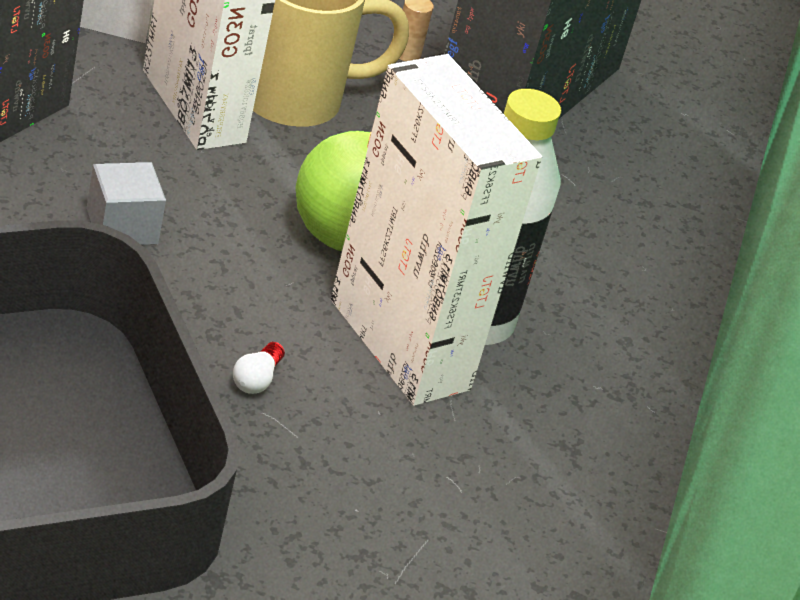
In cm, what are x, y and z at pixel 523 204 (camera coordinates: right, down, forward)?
(6.6, -5.1, 123.9)

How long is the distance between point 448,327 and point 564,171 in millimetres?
268

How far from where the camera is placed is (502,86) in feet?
4.823

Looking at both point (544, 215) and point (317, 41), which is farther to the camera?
point (317, 41)

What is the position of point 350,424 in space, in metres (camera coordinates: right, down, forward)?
(-0.027, 0.069, 1.286)

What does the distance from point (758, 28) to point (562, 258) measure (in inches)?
13.79

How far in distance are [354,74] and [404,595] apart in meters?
0.433

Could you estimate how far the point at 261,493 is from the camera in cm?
123.1

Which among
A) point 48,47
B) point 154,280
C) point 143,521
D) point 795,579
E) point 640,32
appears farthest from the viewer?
point 640,32

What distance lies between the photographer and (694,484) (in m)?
1.188

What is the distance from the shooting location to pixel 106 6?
151.0 centimetres

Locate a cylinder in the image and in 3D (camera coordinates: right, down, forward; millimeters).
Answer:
(416,27), at (11, -182, 1553)

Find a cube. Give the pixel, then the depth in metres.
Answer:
[127,200], 1.339 metres

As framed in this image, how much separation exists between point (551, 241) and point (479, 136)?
241 millimetres

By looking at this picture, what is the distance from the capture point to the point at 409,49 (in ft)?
5.131

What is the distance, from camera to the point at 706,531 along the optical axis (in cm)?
102.0

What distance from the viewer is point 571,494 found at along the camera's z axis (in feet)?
4.200

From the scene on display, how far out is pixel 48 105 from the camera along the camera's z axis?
143.5 cm

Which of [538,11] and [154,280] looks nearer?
[154,280]
